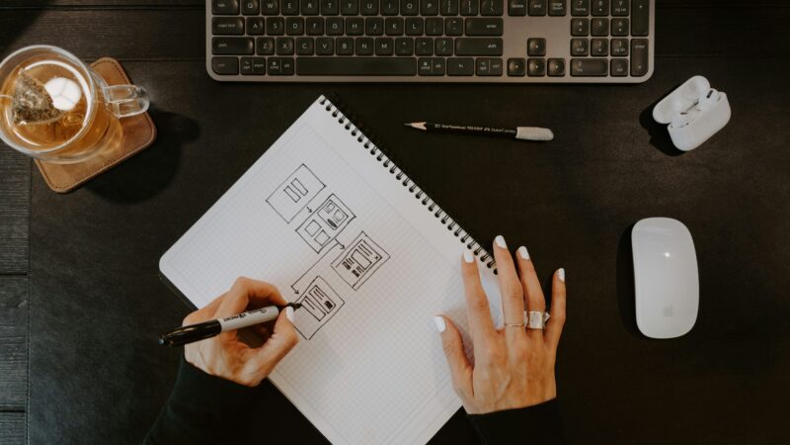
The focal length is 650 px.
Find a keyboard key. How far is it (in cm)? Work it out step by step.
Pixel: (355, 66)
Edge pixels: (296, 66), (416, 66)
Size in pixels = 416 - 296 = 120 px
Physical size ≈ 11.3 cm
Depth = focal length · physical size / size in pixels = 650 · 11.3 / 120 = 61.2 cm
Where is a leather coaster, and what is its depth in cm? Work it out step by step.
Pixel: (110, 156)
Edge pixels: (66, 192), (130, 81)
Size in pixels = √((130 - 66)² + (192 - 81)²) = 128 px
Physical size ≈ 12.1 cm
Depth = focal length · physical size / size in pixels = 650 · 12.1 / 128 = 61.4 cm
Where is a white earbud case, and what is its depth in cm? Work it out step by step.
Pixel: (692, 113)
Edge pixels: (667, 129), (725, 94)
Size in pixels = √((725 - 667)² + (129 - 94)²) = 68 px
Physical size ≈ 6.2 cm
Depth = focal length · physical size / size in pixels = 650 · 6.2 / 68 = 59.3 cm
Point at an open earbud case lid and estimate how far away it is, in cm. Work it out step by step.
Pixel: (680, 99)
Edge pixels: (655, 119), (707, 79)
Size in pixels = √((707 - 655)² + (119 - 79)²) = 66 px
Physical size ≈ 6.1 cm
Depth = focal length · physical size / size in pixels = 650 · 6.1 / 66 = 60.1 cm
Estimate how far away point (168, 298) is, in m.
0.62
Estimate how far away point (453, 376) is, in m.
0.60
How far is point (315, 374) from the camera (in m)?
0.61
